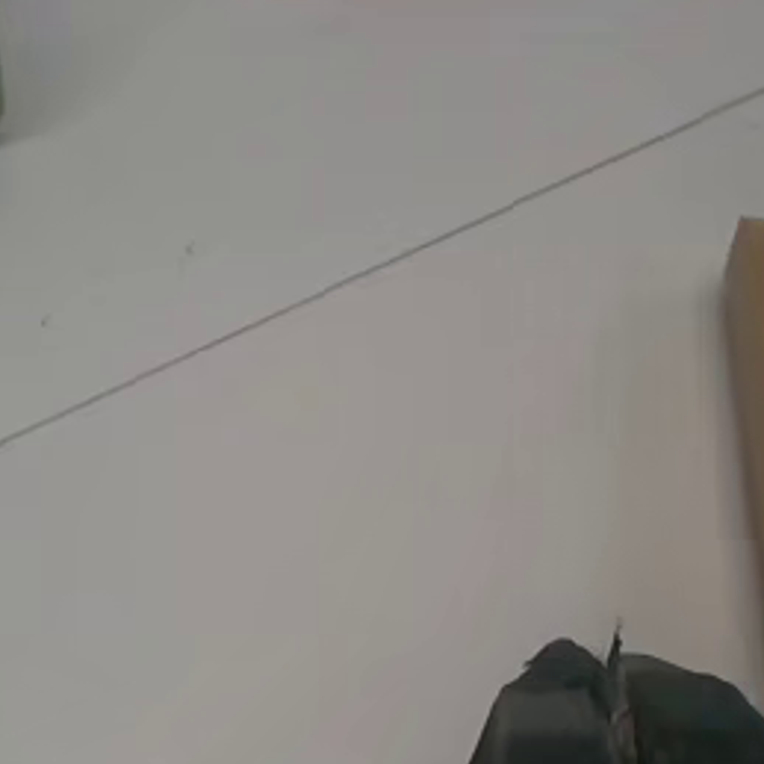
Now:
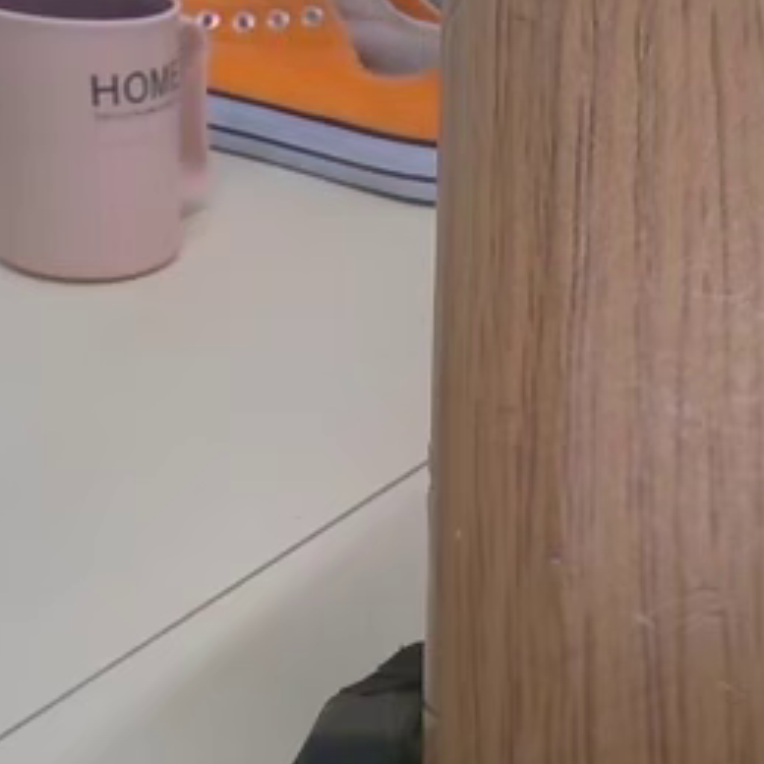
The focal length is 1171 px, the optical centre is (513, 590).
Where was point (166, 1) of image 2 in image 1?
out of view
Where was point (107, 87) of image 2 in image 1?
out of view
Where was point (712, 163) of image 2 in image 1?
out of view
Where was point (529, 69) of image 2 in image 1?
out of view
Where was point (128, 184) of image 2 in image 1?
out of view
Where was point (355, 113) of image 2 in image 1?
out of view
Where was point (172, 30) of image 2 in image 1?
out of view
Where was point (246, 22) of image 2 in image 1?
out of view
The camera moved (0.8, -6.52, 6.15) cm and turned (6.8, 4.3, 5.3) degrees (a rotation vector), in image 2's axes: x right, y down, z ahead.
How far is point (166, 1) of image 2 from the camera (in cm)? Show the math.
Match in image 1: out of view, so can't triangulate
Depth ≈ 38.4 cm
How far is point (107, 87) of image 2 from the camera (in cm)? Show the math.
Match in image 1: out of view, so can't triangulate
Depth ≈ 36.7 cm
